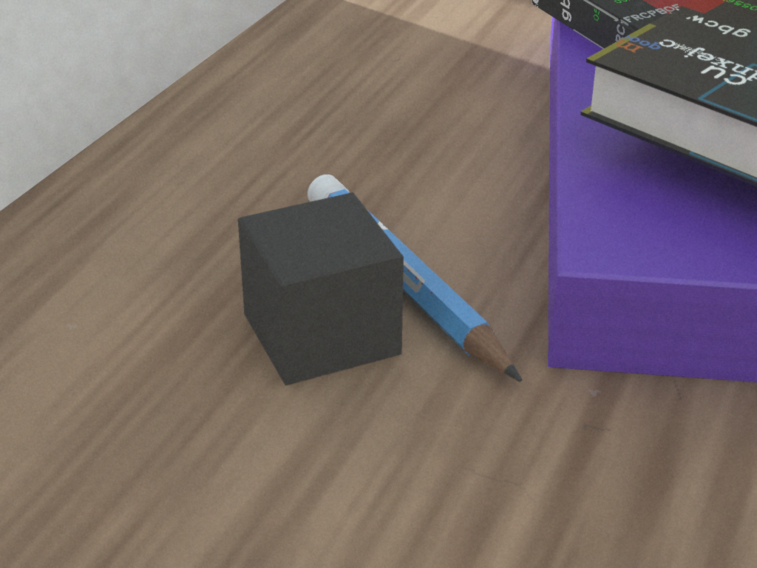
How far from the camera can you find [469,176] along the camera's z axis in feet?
1.200

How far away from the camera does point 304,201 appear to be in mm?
355

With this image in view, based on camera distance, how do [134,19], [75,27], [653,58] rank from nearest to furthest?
[653,58]
[75,27]
[134,19]

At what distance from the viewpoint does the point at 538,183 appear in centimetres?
36.3

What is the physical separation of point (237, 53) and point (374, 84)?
4.9 cm

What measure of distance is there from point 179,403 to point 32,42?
11.5cm

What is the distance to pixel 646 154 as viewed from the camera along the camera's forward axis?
1.059 ft

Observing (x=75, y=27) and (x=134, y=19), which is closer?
(x=75, y=27)

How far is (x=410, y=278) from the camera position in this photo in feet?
1.028

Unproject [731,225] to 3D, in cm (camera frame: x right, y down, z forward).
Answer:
(8.0, -1.3, 29.7)

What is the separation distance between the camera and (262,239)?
0.949 feet

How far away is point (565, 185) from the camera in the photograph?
31.1cm

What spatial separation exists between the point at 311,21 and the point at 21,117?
131 mm

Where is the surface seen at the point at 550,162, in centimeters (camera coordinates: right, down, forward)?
(4.7, -3.4, 36.3)

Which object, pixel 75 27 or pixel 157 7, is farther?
pixel 157 7

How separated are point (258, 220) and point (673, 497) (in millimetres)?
108

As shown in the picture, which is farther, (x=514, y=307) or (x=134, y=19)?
(x=134, y=19)

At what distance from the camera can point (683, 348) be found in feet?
0.952

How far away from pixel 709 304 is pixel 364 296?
0.074 meters

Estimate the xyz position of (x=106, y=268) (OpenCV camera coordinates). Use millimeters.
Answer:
(-68, -4, 329)

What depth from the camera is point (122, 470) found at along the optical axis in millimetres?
271

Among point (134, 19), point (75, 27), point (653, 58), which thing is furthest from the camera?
point (134, 19)

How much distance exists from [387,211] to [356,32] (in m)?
0.110
